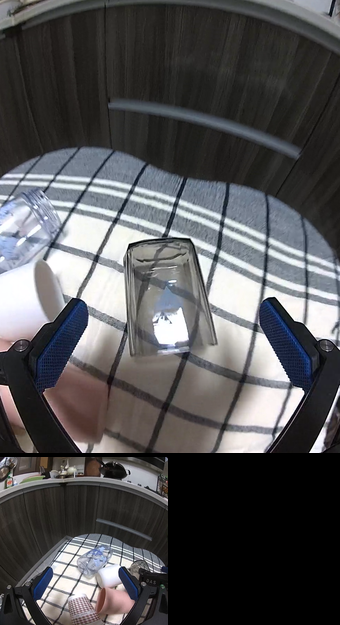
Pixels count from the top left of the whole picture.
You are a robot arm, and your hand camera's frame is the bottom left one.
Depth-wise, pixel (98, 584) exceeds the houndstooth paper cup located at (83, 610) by 10.5 centimeters.
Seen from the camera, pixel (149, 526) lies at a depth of 50.9 centimeters.
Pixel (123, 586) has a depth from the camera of 21.0 centimeters.
